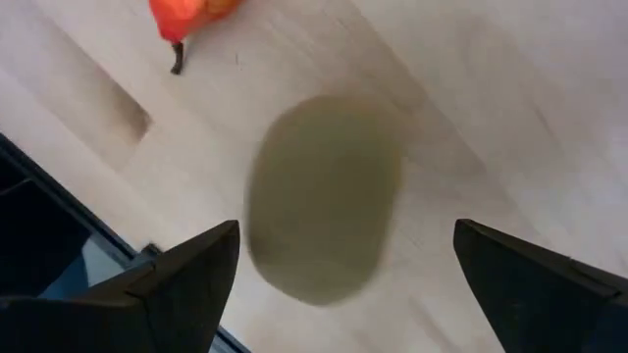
Let me know whether pixel (x=138, y=37) is farther from the camera than 6.4 centimeters.
yes
Checking: how far is pixel (x=128, y=41) from pixel (x=138, y=37)?
About 0.6 centimeters, straight-line.
Which is nearest the camera out of pixel (x=159, y=157) and pixel (x=580, y=284)?
Looks like pixel (x=580, y=284).
Depth estimate for pixel (x=512, y=76), please.
Roughly 9.0 centimeters from the viewpoint.
Pixel (x=156, y=113) is how far from the camera?
13.7 centimeters.
How much greater is the camera distance to pixel (x=78, y=211) than to pixel (x=128, y=41)?
6.6 centimeters more distance.
